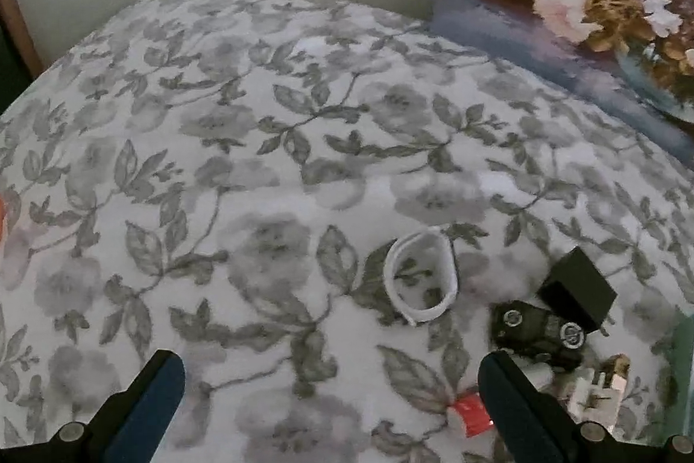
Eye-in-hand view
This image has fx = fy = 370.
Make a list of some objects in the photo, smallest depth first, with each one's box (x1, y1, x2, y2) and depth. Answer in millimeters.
red cap: [448, 391, 493, 438]; 183 mm
black toy car: [490, 301, 585, 371]; 205 mm
black cube: [538, 247, 617, 333]; 209 mm
white ring: [382, 226, 458, 326]; 234 mm

